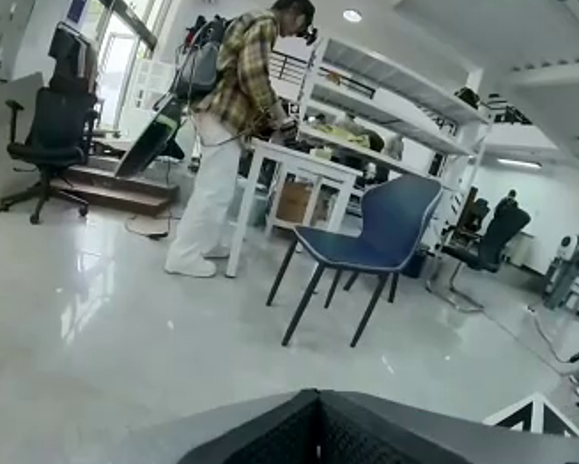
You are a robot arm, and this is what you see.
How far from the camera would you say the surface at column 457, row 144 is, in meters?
2.424 meters
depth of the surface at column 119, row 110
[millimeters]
5403 millimeters
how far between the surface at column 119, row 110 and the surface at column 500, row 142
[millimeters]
8382 millimeters
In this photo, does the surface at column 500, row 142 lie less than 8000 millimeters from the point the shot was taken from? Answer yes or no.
yes
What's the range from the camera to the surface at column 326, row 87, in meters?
2.143 meters
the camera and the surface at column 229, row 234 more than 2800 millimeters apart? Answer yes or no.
no
